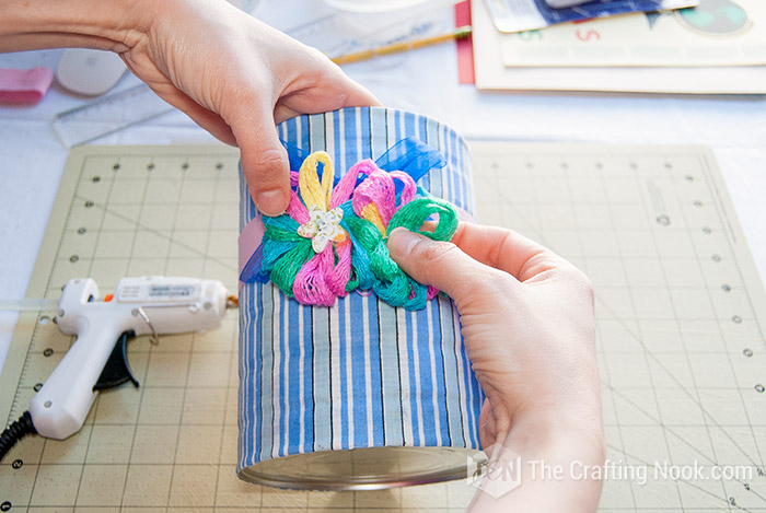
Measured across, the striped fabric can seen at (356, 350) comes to 9.5 cm.
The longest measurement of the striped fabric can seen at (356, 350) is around 16.0 cm.
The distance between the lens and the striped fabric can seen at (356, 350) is 39.0 cm.
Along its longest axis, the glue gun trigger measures 3.4 cm.
